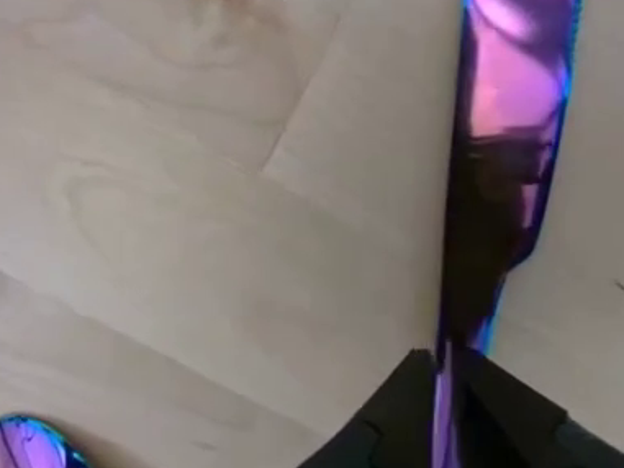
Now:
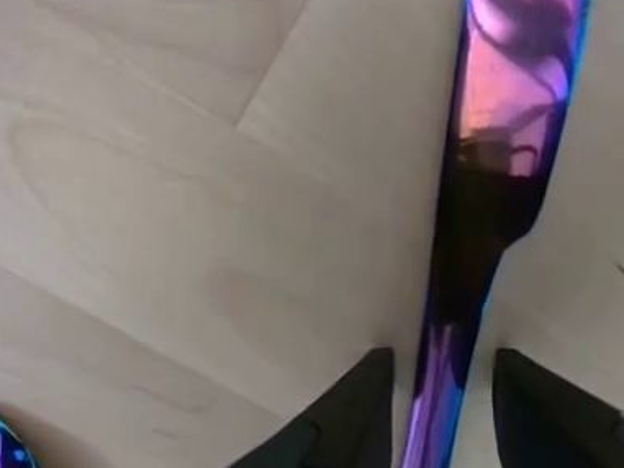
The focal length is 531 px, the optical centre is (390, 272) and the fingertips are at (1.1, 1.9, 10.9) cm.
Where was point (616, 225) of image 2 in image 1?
[612, 245]
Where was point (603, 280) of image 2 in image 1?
[602, 297]
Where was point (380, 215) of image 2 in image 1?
[392, 244]
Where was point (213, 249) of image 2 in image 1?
[244, 282]
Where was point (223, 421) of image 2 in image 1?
[259, 434]
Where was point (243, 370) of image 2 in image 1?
[274, 388]
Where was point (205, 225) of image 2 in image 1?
[237, 261]
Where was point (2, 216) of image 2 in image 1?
[62, 261]
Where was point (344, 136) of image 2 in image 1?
[358, 177]
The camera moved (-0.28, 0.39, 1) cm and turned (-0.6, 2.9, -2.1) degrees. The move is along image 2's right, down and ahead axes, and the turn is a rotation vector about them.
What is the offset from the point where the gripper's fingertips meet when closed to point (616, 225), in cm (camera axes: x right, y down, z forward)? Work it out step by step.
In image 1: (612, 245)
Lens distortion: small
With the camera's turn undone = (612, 245) rotated by (0.6, -2.9, 2.1) degrees = (582, 248)
Parallax in x = 582 - 616 = -34 px
Pixels from centre = 582 - 390 = 192 px
Depth = (focal length * move right - pixels from centre * move ahead) / parallax = (531 * (-0.28) - 192 * 1) / (-34) = (-148.68 - 192) / (-34) = -340.68 / (-34) = 10.0 cm
Right of the camera = (x - centre x) * depth / focal length = (616 - 390) * 10.0 / 531 = 4.3 cm
Down from the camera = (y - centre y) * depth / focal length = (225 - 272) * 10.0 / 531 = -0.9 cm
From the fingertips = (right, down, depth) - fingertips = (4.3, -0.9, 10.0) - (1.1, 1.9, 10.9) = (3.2, -2.8, -0.9) cm
Is that point where the fingertips would close? no
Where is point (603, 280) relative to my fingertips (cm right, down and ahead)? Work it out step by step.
In image 1: (602, 297)
Lens distortion: small
With the camera's turn undone = (602, 297) rotated by (0.6, -2.9, 2.1) degrees = (570, 298)
Parallax in x = 570 - 603 = -33 px
Pixels from centre = 570 - 390 = 180 px
Depth = (focal length * move right - pixels from centre * move ahead) / parallax = (531 * (-0.28) - 180 * 1) / (-33) = (-148.68 - 180) / (-33) = -328.68 / (-33) = 10.0 cm
Right of the camera = (x - centre x) * depth / focal length = (603 - 390) * 10.0 / 531 = 4.0 cm
Down from the camera = (y - centre y) * depth / focal length = (280 - 272) * 10.0 / 531 = 0.2 cm
From the fingertips = (right, down, depth) - fingertips = (4.0, 0.2, 10.0) - (1.1, 1.9, 10.9) = (2.9, -1.7, -0.9) cm
Is that point where the fingertips would close? no
